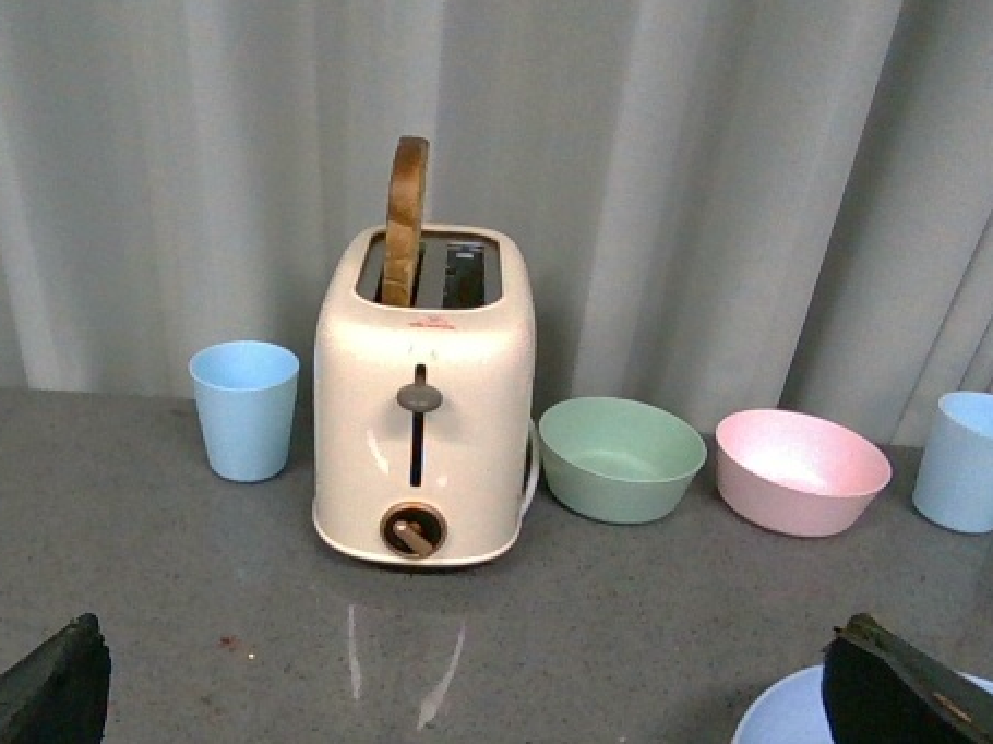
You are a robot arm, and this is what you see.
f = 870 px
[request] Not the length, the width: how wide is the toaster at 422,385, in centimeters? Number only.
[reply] 12.5
